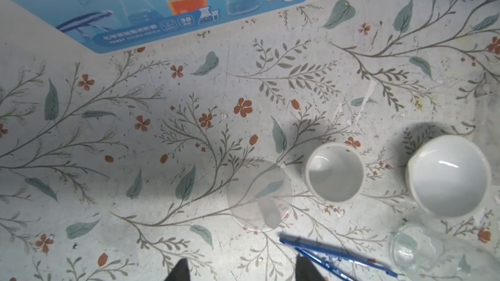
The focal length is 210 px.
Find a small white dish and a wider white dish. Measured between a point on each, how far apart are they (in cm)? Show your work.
Small white dish: pixel (334, 172), depth ~ 17.9 cm
Wider white dish: pixel (449, 175), depth ~ 17.8 cm
Offset in the image plane ~ 9.8 cm
Depth offset = 17.9 - 17.8 = 0.1 cm
Distance = sqrt(offset in the image plane**2 + depth offset**2) = sqrt(9.8**2 + 0.1**2) = 9.8 cm
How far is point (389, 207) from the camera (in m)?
0.19
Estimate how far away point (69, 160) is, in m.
0.19
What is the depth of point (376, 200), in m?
0.19
